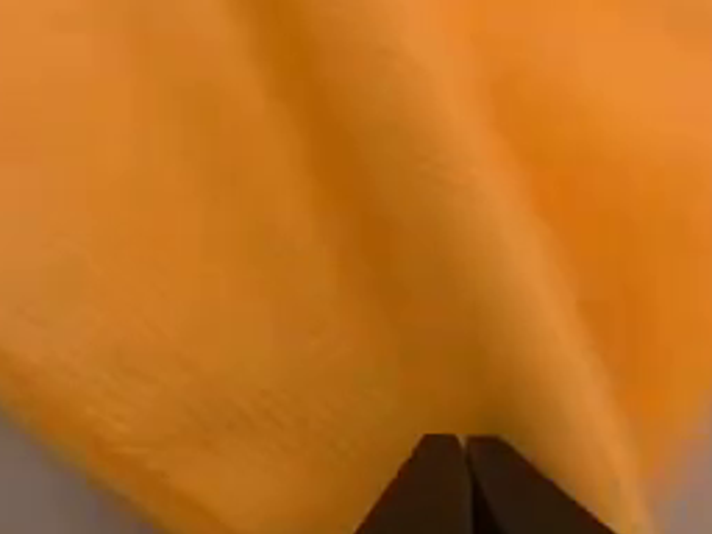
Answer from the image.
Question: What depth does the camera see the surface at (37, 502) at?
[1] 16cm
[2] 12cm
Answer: 2

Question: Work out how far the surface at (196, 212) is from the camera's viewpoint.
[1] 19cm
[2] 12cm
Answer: 2

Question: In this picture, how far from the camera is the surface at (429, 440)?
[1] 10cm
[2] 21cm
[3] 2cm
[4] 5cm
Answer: 1

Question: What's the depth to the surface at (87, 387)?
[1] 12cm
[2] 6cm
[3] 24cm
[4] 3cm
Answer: 1

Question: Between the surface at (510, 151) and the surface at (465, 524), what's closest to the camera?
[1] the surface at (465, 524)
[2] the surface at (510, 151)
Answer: 1

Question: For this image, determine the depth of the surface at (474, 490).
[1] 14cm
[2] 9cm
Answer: 2

